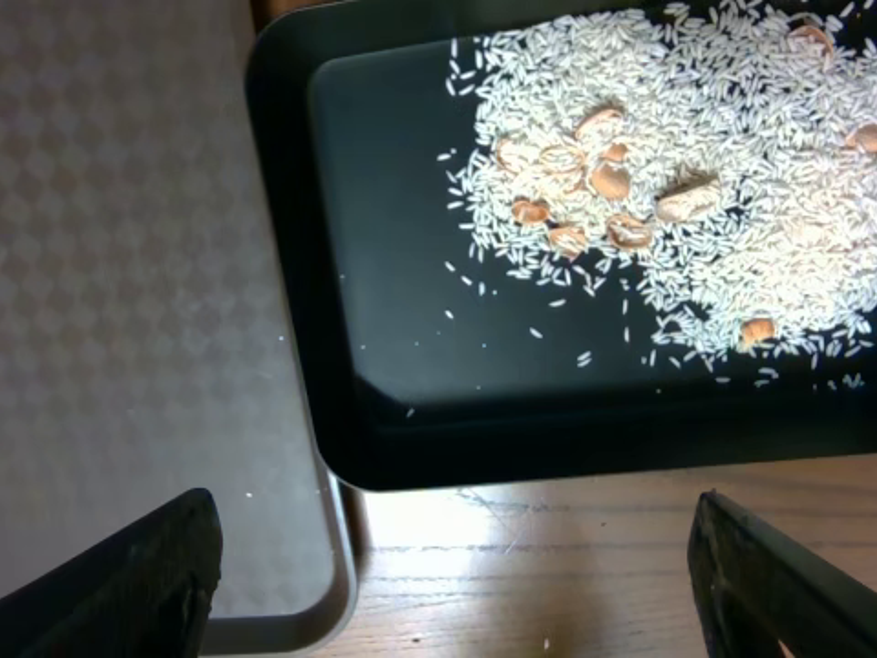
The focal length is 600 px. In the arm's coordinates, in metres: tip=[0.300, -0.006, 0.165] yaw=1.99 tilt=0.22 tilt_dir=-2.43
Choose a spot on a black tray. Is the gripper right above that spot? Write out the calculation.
Black tray: at (519, 417)
Going straight down, the gripper lands at: (474, 319)
Gap right in the image ≈ 0.021 m
Gap up in the image ≈ -0.047 m
Image right, in the arm's axes = (cos(yaw), sin(yaw)) = (cos(1.99), sin(1.99)) = (-0.407, 0.913)
Image up, in the arm's axes = (-sin(yaw), cos(yaw)) = (-0.913, -0.407)
Move = gap right × image right + gap up × image up = 0.021 × (-0.407, 0.913) + (-0.047) × (-0.913, -0.407) = (0.034, 0.038) m
Goal = tip + move = (0.300, -0.006) + (0.034, 0.038) = (0.334, 0.032) m
Length of the move = √(0.034² + 0.038²) = 0.051 m
Lined up (within 0.02 m)? 0.051 ≥ 0.02, so no
